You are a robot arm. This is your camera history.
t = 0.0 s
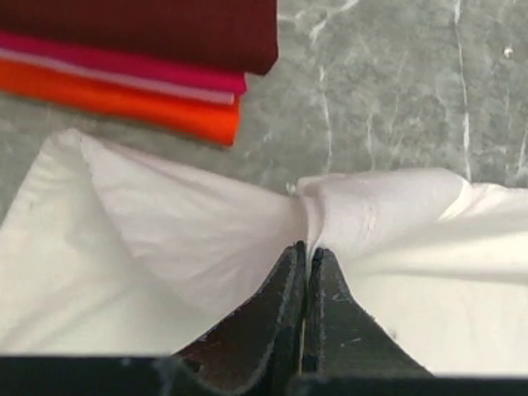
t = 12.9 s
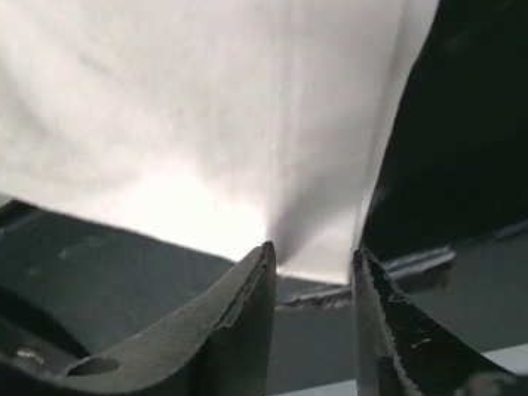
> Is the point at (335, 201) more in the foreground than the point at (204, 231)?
yep
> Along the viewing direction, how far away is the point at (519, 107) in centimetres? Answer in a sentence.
Along the camera's viewing axis, the point at (519, 107) is 10.8 centimeters out.
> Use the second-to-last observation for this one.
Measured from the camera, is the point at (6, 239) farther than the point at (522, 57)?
nope
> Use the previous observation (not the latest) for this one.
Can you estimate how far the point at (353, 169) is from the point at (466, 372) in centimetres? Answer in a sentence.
From the point at (466, 372) to the point at (353, 169) it is 16.2 centimeters.
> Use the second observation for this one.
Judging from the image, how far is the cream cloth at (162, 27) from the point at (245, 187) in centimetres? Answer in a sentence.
The real-world distance between the cream cloth at (162, 27) and the point at (245, 187) is approximately 4.4 centimeters.
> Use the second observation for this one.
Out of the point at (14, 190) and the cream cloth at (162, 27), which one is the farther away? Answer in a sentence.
Seen from the camera, of the point at (14, 190) and the cream cloth at (162, 27) the further one is the point at (14, 190).
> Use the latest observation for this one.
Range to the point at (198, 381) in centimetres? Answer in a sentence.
The camera sees the point at (198, 381) at a depth of 7.4 centimeters.
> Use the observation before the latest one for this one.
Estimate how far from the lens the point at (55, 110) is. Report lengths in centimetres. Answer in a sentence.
Relative to the camera, the point at (55, 110) sits at a depth of 33.0 centimeters.
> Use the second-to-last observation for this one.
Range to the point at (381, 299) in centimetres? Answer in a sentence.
The point at (381, 299) has a depth from the camera of 37.9 centimeters.
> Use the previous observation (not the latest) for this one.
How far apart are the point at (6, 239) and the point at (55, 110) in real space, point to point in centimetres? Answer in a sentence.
The 3D distance between the point at (6, 239) and the point at (55, 110) comes to 7.4 centimeters.
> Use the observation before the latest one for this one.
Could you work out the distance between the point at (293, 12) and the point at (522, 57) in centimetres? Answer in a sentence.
Between the point at (293, 12) and the point at (522, 57), the distance is 22.6 centimeters.
